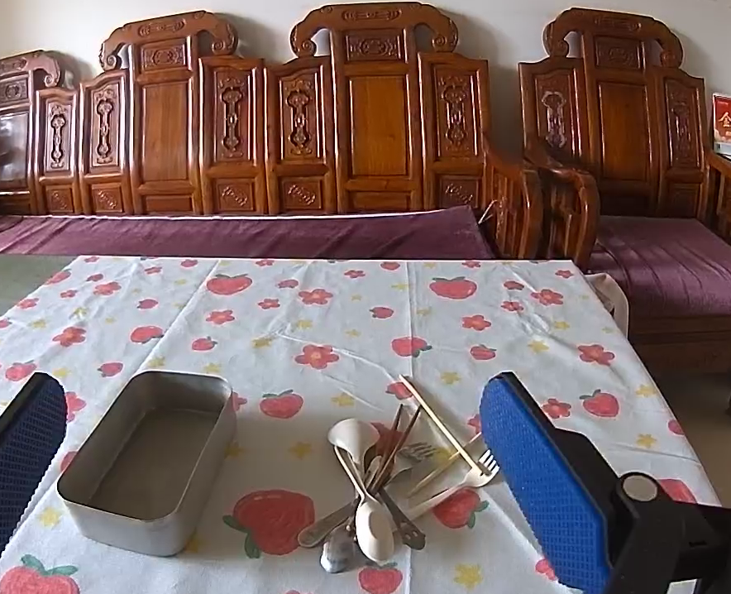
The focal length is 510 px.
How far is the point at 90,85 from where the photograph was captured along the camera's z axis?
59.51 inches

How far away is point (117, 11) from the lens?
4.711ft

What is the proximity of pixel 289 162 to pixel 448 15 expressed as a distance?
70.0 centimetres

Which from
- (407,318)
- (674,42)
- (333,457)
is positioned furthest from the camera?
(674,42)

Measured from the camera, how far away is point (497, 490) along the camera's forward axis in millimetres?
464

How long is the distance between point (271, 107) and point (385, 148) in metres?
0.383

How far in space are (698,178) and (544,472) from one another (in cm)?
177.1

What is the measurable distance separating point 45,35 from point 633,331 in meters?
2.146

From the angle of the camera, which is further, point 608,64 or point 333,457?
point 608,64

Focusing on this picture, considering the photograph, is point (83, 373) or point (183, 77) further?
point (183, 77)

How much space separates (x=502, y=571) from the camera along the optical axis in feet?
1.243

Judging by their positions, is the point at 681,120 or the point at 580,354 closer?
the point at 580,354

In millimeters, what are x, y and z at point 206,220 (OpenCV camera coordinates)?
(-490, -234, 1508)

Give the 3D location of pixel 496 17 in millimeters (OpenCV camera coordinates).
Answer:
(449, -854, 1402)

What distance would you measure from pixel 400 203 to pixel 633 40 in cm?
97.0

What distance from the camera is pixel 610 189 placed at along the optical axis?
1.470 m

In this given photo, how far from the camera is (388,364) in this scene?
2.155 ft

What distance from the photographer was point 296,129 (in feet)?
4.956

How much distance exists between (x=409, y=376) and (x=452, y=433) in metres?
0.117

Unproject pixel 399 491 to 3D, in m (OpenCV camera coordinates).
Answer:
(0.038, 0.186, 0.467)

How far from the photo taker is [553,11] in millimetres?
1374

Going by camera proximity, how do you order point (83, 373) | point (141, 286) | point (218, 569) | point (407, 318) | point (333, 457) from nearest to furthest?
1. point (218, 569)
2. point (333, 457)
3. point (83, 373)
4. point (407, 318)
5. point (141, 286)

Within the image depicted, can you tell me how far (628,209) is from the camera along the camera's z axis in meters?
1.476
